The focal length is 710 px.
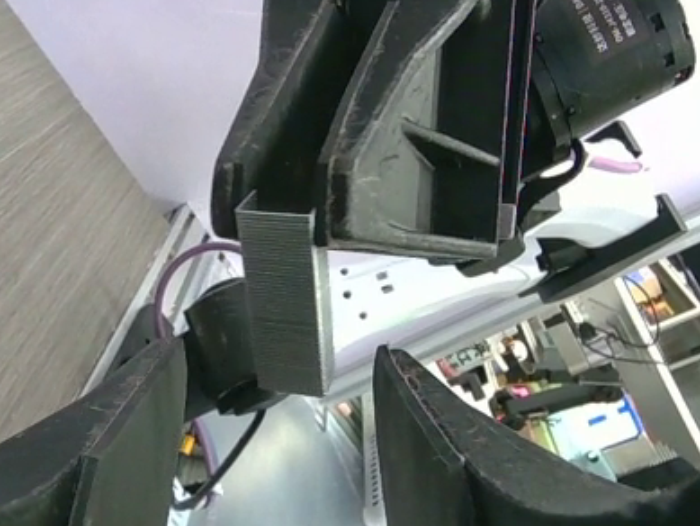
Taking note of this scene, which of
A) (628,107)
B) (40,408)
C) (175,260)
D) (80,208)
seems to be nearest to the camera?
(628,107)

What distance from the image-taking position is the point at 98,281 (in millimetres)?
560

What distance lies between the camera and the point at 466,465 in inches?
3.29

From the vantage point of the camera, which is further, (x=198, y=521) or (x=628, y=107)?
(x=198, y=521)

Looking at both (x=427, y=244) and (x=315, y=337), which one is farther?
(x=427, y=244)

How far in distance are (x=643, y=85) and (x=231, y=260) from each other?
62.1 centimetres

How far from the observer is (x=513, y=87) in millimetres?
190

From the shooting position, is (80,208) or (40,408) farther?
(80,208)

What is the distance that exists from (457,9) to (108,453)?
0.111 meters

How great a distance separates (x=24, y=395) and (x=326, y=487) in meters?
0.436

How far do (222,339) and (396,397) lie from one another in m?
0.362

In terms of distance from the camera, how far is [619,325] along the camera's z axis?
973 mm

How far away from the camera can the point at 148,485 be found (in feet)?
0.357

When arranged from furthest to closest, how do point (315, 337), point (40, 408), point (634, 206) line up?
point (634, 206)
point (40, 408)
point (315, 337)

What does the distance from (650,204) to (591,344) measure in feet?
1.744

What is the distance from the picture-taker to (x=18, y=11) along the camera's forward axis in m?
0.655

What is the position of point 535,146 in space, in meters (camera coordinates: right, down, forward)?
(0.074, -0.047, 0.293)

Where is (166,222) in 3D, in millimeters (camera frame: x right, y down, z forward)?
(-194, -42, 731)

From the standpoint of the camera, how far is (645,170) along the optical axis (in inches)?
19.25

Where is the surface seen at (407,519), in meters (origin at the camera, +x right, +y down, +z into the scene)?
(0.009, 0.039, 0.107)

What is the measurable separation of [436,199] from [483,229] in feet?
0.046

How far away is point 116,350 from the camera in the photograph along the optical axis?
0.541 meters

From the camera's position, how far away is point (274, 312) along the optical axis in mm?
117
